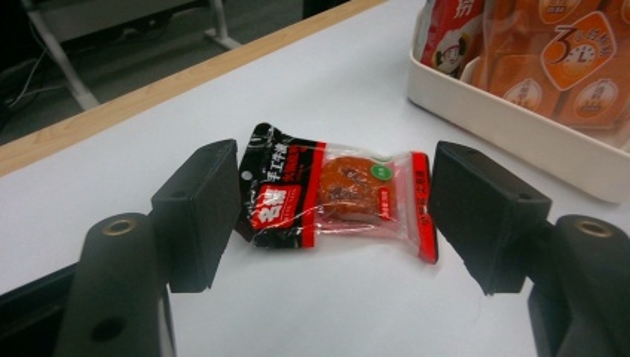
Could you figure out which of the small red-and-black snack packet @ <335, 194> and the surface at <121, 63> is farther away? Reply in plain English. Of the small red-and-black snack packet @ <335, 194> and the surface at <121, 63>, the more distant from the viewpoint is the surface at <121, 63>.
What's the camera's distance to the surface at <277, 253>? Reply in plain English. The depth of the surface at <277, 253> is 8.9 inches.
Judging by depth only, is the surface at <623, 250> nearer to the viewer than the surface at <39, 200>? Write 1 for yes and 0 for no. 1
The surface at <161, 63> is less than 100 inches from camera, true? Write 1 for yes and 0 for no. 1
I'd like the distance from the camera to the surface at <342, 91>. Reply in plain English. The surface at <342, 91> is at a depth of 14.3 inches.
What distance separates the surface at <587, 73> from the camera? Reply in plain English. The camera depth at the surface at <587, 73> is 10.5 inches.
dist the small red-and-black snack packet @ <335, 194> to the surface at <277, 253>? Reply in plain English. The 3D distance between the small red-and-black snack packet @ <335, 194> and the surface at <277, 253> comes to 2.3 inches.
